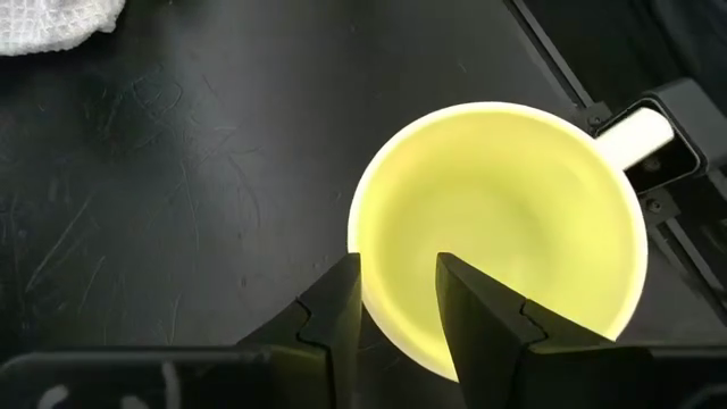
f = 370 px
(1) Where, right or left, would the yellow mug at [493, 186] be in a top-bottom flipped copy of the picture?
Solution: right
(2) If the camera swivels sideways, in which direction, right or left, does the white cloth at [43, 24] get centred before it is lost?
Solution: left
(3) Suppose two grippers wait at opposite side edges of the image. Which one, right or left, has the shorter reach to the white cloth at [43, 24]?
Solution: left
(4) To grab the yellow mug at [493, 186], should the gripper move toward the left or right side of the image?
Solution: right
